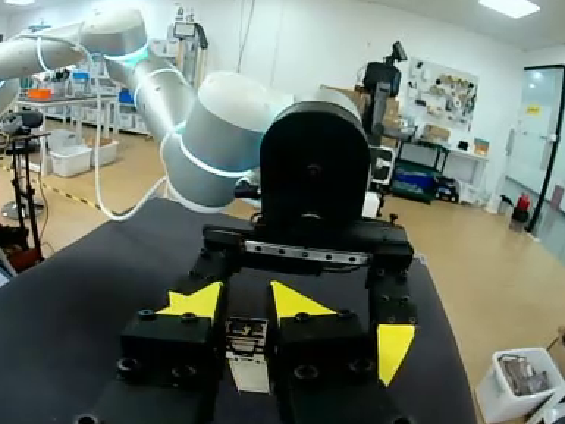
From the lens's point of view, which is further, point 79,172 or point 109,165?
point 109,165

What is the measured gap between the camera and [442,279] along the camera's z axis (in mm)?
1993

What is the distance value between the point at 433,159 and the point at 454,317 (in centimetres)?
267.1

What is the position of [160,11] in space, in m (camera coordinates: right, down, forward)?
(-1.818, -3.015, 3.699)

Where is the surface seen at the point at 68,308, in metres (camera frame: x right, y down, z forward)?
(-0.287, 0.145, 0.337)

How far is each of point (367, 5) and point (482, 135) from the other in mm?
2390

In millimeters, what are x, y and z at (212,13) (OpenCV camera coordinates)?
(-963, -2782, 3644)

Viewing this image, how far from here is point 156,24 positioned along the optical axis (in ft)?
12.375

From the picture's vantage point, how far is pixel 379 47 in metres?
3.505

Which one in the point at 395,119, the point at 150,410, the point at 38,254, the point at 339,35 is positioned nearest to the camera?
the point at 150,410

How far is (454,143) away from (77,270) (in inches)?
173.30

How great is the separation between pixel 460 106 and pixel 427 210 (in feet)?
5.262

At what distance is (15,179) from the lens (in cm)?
117.6

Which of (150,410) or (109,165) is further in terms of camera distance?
(109,165)

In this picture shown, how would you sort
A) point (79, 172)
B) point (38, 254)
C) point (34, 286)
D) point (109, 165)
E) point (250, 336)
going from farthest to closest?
point (109, 165)
point (79, 172)
point (38, 254)
point (34, 286)
point (250, 336)

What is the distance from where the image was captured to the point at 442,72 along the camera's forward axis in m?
3.464

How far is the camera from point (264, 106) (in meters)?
0.318

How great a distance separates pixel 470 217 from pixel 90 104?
5604mm

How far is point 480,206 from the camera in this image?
12.312 feet

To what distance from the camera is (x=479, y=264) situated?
7.317 ft

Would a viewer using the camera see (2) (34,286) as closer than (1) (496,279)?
Yes

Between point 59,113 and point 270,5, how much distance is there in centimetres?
410.9

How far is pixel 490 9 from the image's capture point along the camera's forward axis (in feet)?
8.050
